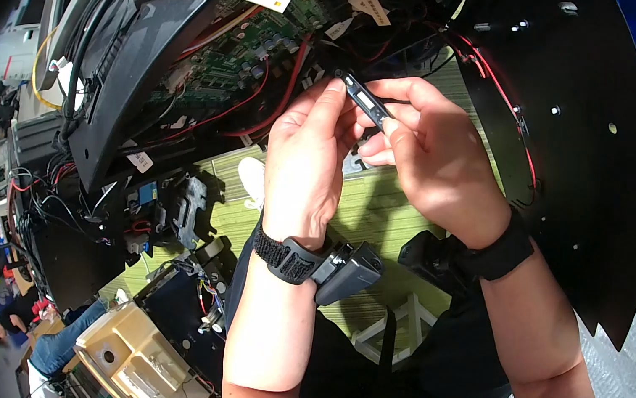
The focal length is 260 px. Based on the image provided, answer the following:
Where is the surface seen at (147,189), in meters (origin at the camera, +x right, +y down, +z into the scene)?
(-0.474, -0.033, 0.605)

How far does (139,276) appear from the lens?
3.658ft

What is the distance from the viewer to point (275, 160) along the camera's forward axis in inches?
7.15

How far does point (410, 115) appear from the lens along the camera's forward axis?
0.188 m

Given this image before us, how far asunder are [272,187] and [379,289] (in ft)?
2.223

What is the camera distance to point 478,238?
0.136m

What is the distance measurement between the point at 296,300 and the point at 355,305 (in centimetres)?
66.0

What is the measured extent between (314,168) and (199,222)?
2.620 feet

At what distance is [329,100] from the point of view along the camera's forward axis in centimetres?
18.5

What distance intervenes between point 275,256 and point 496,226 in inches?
5.90

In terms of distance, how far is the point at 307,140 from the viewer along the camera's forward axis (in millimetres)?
175

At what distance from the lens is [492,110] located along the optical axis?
0.268 m

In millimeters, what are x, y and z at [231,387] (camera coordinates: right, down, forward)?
(-99, 193, 207)

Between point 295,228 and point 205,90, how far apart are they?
0.140 meters

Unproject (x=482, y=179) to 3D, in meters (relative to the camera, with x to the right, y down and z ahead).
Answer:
(0.096, -0.013, 0.131)

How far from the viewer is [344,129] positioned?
24.0 centimetres

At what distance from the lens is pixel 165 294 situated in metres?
0.616
